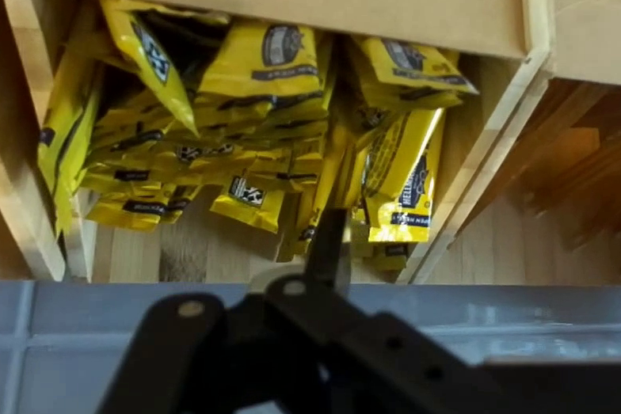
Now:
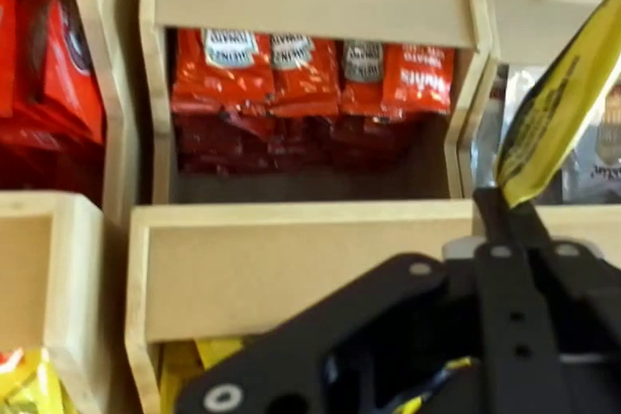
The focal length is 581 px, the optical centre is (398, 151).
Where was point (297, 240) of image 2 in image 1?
out of view
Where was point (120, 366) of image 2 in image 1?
[8, 51]
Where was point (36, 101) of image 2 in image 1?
out of view
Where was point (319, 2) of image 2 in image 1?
out of view
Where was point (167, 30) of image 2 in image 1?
out of view
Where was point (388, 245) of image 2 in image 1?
out of view
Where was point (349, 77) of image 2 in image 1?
out of view
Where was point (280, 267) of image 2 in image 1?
out of view
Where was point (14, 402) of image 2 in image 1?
out of view
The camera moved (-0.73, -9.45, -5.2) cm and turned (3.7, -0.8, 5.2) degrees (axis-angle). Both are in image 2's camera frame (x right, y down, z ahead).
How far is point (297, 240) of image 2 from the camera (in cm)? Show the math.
Match in image 1: out of view, so can't triangulate
Estimated depth ≈ 23.6 cm
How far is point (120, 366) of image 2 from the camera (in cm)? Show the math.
Match in image 1: (8, 51)
Lens distortion: small
With the camera's turn undone = (8, 51) rotated by (-3.7, 0.8, -5.2) degrees = (17, 125)
Disparity in y = 125 − 366 = -241 px
Pixels from centre = 125 − 151 = -26 px
Depth = (focal length × move down − pixels from centre × move ahead) ÷ disparity = (581 × (-9.45) − (-26) × (-5.2)) ÷ (-241) = (-5490.45 − 135.2) ÷ (-241) = -5625.65 ÷ (-241) = 23.3 cm
